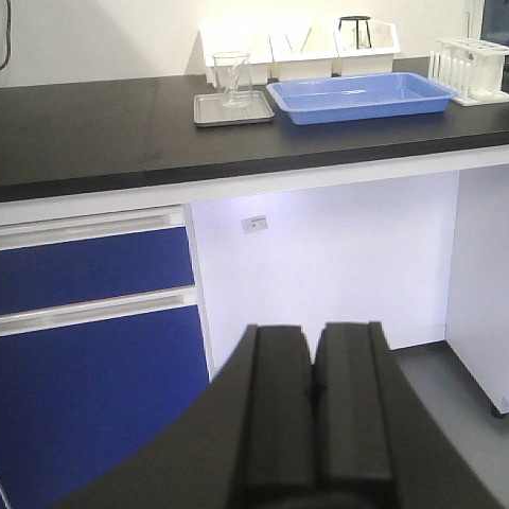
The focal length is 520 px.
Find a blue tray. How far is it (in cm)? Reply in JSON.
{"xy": [384, 103], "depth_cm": 91.8}
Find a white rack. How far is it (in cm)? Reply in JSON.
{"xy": [467, 66], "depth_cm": 103.1}
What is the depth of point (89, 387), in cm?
89.4
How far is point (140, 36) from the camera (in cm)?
133.6
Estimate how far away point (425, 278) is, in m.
1.419
